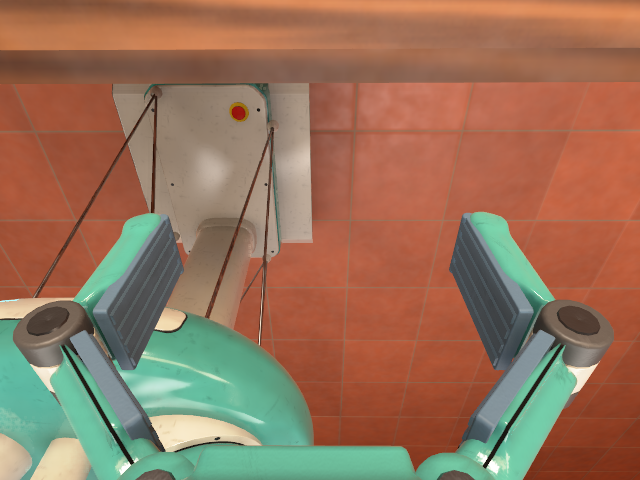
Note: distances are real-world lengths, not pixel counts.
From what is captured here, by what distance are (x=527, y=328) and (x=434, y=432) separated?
2.520 m

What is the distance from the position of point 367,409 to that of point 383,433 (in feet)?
0.925

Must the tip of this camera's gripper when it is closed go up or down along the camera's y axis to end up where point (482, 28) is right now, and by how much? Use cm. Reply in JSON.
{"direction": "up", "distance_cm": 15.1}

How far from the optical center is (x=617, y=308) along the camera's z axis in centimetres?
165.4

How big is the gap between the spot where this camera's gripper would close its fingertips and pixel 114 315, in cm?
6.6

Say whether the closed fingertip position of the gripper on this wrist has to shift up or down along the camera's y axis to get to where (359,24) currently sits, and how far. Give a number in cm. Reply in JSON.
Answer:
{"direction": "up", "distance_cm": 15.3}

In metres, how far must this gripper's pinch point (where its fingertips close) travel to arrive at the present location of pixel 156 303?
0.055

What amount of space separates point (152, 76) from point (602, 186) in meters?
1.474

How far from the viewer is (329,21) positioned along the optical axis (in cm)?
27.6

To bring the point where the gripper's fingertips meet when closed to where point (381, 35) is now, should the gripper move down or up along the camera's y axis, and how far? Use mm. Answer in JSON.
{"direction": "up", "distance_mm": 148}

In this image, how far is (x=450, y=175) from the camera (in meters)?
1.288

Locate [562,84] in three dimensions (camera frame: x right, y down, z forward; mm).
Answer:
(692, -443, 1113)

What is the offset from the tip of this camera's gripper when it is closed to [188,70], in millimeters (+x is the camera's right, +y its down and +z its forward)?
(-98, -129, 160)

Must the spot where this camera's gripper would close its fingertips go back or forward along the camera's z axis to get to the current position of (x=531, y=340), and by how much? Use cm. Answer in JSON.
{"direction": "back", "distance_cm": 5.0}

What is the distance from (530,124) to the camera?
46.59 inches

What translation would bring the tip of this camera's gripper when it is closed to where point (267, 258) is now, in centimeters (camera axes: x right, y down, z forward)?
(-16.0, 5.7, 106.6)

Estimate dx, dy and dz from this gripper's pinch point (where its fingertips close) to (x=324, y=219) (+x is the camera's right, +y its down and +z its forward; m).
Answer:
(0.018, -0.074, 1.260)

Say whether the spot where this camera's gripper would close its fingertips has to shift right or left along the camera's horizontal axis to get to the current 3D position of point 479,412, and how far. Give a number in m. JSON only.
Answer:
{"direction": "right", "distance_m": 0.031}

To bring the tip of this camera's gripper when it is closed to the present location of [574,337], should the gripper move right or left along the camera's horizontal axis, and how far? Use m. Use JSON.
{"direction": "right", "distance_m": 0.057}

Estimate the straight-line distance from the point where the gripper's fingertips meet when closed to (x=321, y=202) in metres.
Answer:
1.225
